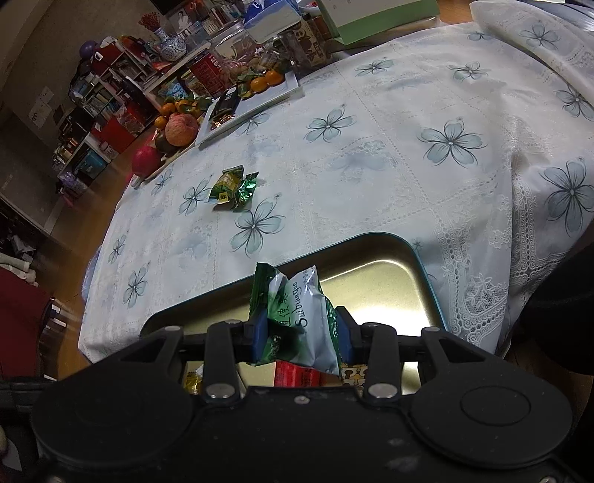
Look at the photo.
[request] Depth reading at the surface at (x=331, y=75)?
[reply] Approx. 46.6 cm
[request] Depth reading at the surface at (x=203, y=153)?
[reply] Approx. 52.1 cm
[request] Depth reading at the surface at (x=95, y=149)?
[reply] Approx. 243.0 cm
